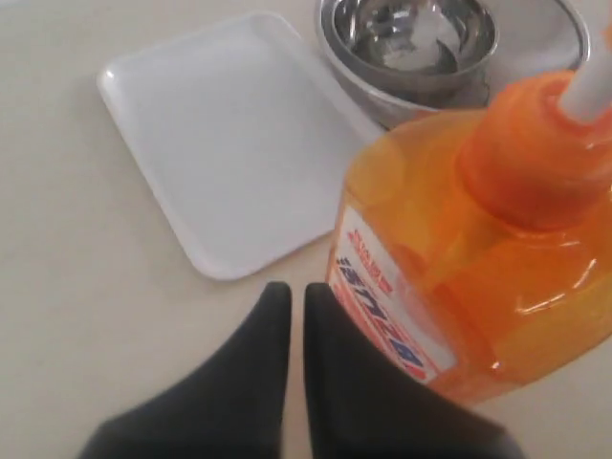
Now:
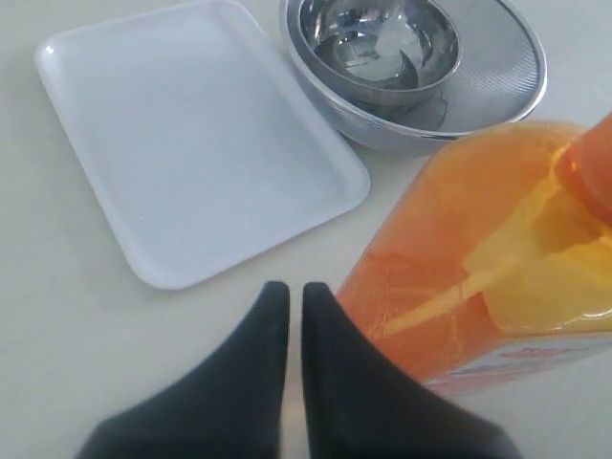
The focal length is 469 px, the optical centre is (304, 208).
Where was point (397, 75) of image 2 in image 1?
[435, 63]
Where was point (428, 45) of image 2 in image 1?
[464, 30]
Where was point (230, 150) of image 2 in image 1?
[277, 151]
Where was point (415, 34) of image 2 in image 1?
[450, 23]
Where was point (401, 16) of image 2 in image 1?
[434, 7]
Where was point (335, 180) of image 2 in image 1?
hidden
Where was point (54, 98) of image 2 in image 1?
[116, 117]
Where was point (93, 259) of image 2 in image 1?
[157, 258]
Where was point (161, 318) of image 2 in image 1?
[221, 309]
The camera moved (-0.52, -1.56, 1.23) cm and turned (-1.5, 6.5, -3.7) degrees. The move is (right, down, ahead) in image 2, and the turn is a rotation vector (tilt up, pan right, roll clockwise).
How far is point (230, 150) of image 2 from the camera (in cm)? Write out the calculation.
Same point in image 1: (277, 151)
Lens distortion: small
Corrected for the turn = (277, 151) rotated by (1.5, -6.5, 3.7) degrees = (227, 134)
Parallax in y = 134 − 150 = -16 px
Pixels from centre = 134 − 208 = -74 px
Depth = (focal length × move down − pixels from centre × move ahead) / parallax = (469 × (-1.56) − (-74) × 1.23) / (-16) = (-731.64 − (-91.02)) / (-16) = -640.62 / (-16) = 40.0 cm
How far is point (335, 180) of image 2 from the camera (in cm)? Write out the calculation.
Same point in image 1: hidden, so can't triangulate
Depth by eye ≈ 39.0 cm
